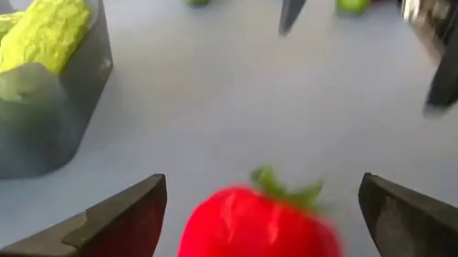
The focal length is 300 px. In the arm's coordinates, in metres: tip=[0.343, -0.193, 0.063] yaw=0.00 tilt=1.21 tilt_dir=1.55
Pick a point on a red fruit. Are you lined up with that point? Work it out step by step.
Red fruit: at (259, 250)
Where the gripper would land if lowered vertically: (263, 191)
Error right in the picture ≈ -0.003 m
Error up in the picture ≈ -0.024 m
Picture right, in the arm's axes = (cos(yaw), sin(yaw)) = (cos(0.00), sin(0.00)) = (1.000, 0.000)
Picture up, in the arm's axes = (-sin(yaw), cos(yaw)) = (0.000, 1.000)
Move = error right × picture right + error up × picture up = -0.003 × (1.000, 0.000) + (-0.024) × (0.000, 1.000) = (-0.003, -0.024) m
Goal = tip + move = (0.343, -0.193) + (-0.003, -0.024) = (0.340, -0.217) m
Distance to move = √((-0.003)² + (-0.024)²) = 0.024 m
Lined up (within 0.02 m)? 0.024 ≥ 0.02, so no
